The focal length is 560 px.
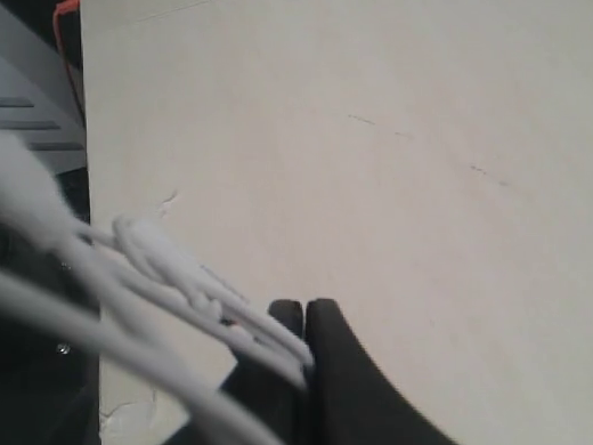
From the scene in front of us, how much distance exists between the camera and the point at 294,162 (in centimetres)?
53.4

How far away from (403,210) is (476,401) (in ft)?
0.534

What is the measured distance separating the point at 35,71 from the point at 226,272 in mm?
987

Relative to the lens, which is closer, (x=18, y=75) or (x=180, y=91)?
(x=180, y=91)

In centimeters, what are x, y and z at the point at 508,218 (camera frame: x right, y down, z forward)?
(17.4, -0.4, 46.5)

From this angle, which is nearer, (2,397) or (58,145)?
(2,397)

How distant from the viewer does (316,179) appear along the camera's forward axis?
0.519m

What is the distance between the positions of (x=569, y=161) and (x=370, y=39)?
249 mm

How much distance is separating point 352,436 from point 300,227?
0.422 metres

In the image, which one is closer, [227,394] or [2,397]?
[227,394]

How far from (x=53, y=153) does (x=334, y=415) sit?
1477 mm

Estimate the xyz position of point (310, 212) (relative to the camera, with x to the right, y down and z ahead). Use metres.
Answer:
(0.013, -0.009, 0.499)

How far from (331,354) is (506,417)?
339 millimetres

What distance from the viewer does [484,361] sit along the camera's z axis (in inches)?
16.04

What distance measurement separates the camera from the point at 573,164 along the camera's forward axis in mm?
481

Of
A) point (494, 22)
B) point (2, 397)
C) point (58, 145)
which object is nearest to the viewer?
point (2, 397)

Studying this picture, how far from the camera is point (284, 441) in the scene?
0.234ft

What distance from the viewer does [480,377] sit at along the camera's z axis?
402 mm

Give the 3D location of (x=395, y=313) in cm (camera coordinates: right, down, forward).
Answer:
(7.6, 6.9, 43.7)

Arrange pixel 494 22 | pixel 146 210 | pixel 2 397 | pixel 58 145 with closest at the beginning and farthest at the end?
pixel 2 397
pixel 146 210
pixel 494 22
pixel 58 145

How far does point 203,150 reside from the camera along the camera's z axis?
22.10 inches

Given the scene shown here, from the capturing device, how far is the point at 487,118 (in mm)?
524

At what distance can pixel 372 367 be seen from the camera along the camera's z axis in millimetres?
92
